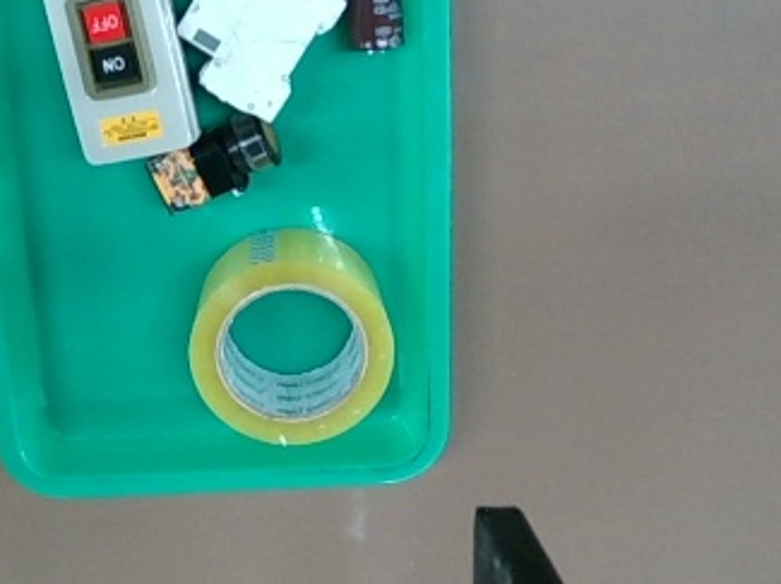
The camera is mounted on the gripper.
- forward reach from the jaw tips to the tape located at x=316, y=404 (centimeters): 35.4
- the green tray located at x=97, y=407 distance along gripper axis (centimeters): 39.5
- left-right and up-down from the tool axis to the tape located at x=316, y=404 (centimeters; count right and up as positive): [4.0, -9.8]
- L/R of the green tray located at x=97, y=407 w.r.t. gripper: left
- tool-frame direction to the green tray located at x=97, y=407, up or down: down
